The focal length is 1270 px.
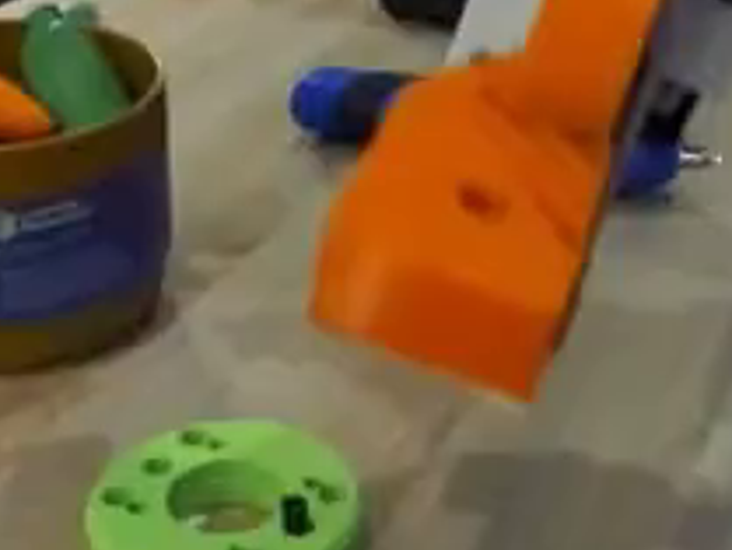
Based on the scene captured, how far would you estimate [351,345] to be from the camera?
0.530 meters

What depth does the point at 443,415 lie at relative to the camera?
1.597 ft

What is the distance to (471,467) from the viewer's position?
0.458m

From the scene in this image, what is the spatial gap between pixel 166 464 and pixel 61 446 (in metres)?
0.060

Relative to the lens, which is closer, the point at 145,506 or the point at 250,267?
the point at 145,506

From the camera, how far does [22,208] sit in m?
0.471

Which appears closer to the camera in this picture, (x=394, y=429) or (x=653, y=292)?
(x=394, y=429)

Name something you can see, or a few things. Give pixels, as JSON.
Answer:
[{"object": "green ring", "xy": [225, 513]}]

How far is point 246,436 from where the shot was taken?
44.2 cm

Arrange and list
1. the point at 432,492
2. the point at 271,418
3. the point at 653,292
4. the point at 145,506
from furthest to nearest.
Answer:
1. the point at 653,292
2. the point at 271,418
3. the point at 432,492
4. the point at 145,506

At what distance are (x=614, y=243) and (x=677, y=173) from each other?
0.292 feet

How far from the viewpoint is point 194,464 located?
0.428 meters

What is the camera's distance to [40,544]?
42.6 centimetres

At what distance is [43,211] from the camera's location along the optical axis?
475mm

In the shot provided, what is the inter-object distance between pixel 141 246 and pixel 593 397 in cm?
18.7

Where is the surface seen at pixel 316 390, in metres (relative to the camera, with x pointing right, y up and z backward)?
(-0.019, -0.046, -0.502)

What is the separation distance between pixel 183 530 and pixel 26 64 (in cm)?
23.9

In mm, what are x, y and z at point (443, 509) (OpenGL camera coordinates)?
(27, -82, -438)
